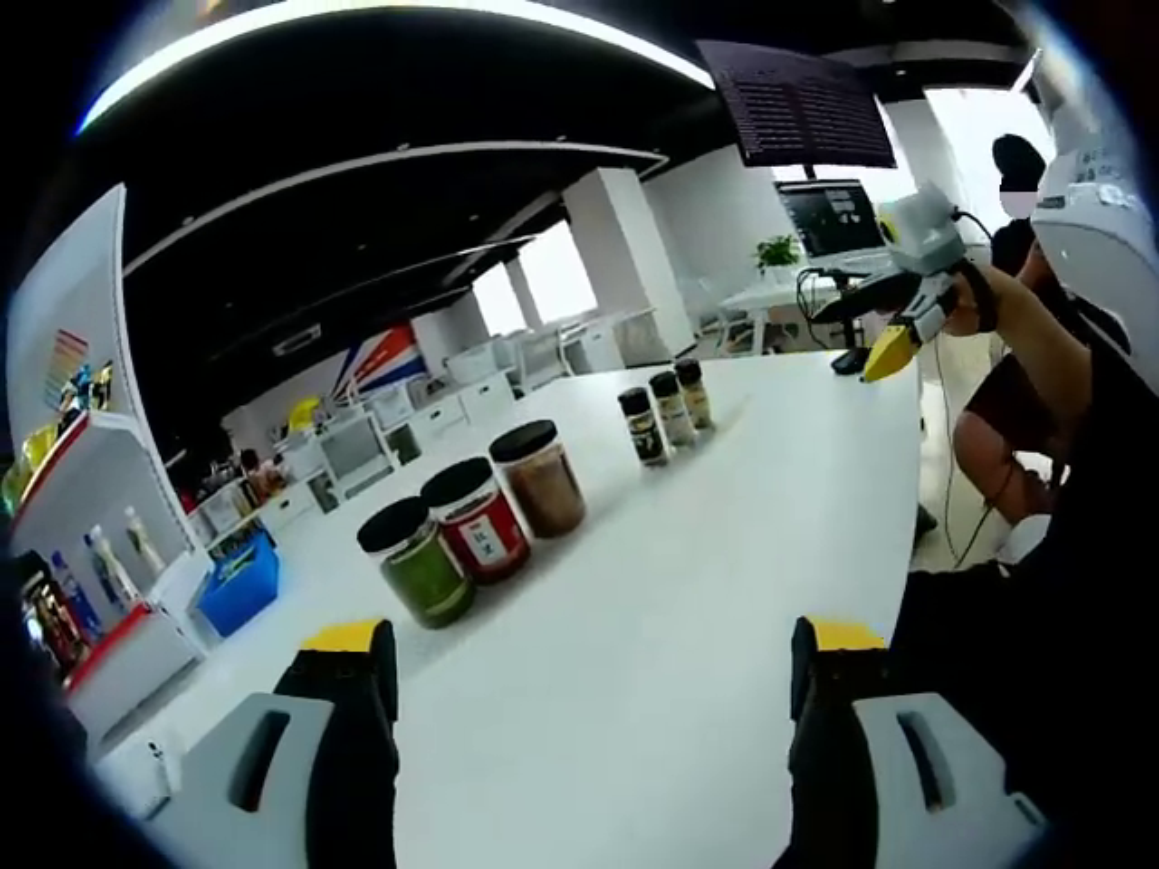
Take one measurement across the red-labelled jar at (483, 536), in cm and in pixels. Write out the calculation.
Physical size: about 13.8 cm
Edges: (449, 467), (505, 579)
Size in the image = sqrt((505 - 449)^2 + (579 - 467)^2) = 125 px
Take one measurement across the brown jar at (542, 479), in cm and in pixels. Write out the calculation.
Physical size: about 6.9 cm
Edges: (515, 493), (569, 466)
Size in the image = sqrt((569 - 515)^2 + (493 - 466)^2) = 60 px
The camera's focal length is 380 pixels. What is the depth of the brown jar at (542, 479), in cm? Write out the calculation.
Distance from the camera = focal length * physical size / size in the image = 380 * 6.9 / 60 = 43.7 cm
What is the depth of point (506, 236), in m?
5.27
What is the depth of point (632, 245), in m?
3.98
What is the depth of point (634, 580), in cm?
33.5
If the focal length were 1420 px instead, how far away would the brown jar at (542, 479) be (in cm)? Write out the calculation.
Distance from the camera = focal length * physical size / size in the image = 1420 * 6.9 / 60 = 163.3 cm
